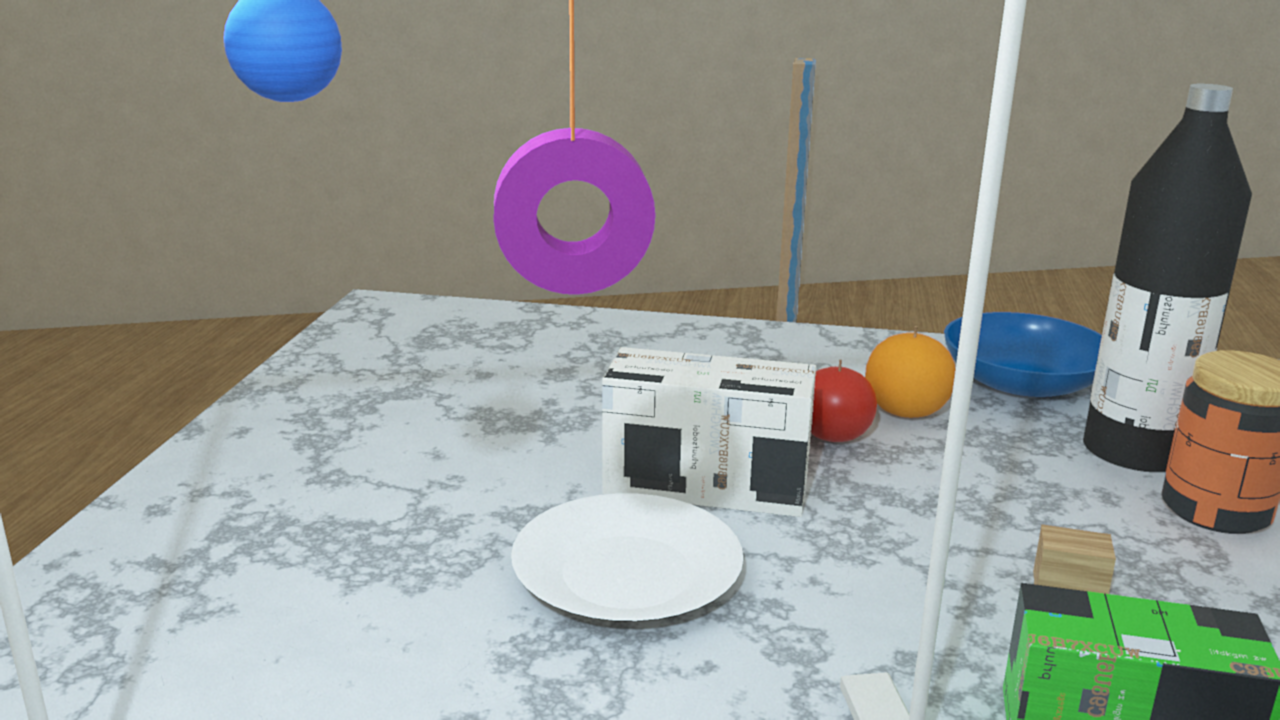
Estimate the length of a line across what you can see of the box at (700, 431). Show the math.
Physical size ≈ 15.8 cm
Edge pixels: (602, 422), (809, 441)
Size in pixels = sqrt((809 - 602)^2 + (441 - 422)^2) = 208 px
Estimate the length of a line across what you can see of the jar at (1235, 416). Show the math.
Physical size ≈ 13.7 cm
Edge pixels: (1213, 530), (1249, 352)
Size in pixels = sqrt((1249 - 1213)^2 + (530 - 352)^2) = 182 px
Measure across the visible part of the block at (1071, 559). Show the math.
Physical size ≈ 5.0 cm
Edge pixels: (1036, 554), (1114, 565)
Size in pixels = sqrt((1114 - 1036)^2 + (565 - 554)^2) = 79 px
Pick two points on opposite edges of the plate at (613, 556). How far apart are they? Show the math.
Physical size ≈ 16.0 cm
Edge pixels: (511, 556), (742, 556)
Size in pixels = 742 - 511 = 231 px
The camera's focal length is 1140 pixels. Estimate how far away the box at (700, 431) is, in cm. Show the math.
Distance from the camera = focal length * physical size / size in pixels = 1140 * 15.8 / 208 = 86.6 cm
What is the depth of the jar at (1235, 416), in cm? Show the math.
Distance from the camera = focal length * physical size / size in pixels = 1140 * 13.7 / 182 = 85.8 cm
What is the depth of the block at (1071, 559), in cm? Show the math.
Distance from the camera = focal length * physical size / size in pixels = 1140 * 5.0 / 79 = 72.2 cm
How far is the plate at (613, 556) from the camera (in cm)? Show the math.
Distance from the camera = focal length * physical size / size in pixels = 1140 * 16.0 / 231 = 79.0 cm
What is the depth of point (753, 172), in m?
3.924
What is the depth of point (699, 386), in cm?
85.5
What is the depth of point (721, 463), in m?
0.874
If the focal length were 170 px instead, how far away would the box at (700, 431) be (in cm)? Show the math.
Distance from the camera = focal length * physical size / size in pixels = 170 * 15.8 / 208 = 12.9 cm
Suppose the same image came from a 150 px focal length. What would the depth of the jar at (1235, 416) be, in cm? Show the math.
Distance from the camera = focal length * physical size / size in pixels = 150 * 13.7 / 182 = 11.3 cm
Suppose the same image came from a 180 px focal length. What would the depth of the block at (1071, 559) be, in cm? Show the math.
Distance from the camera = focal length * physical size / size in pixels = 180 * 5.0 / 79 = 11.4 cm
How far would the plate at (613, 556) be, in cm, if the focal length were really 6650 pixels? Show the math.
Distance from the camera = focal length * physical size / size in pixels = 6650 * 16.0 / 231 = 460.6 cm
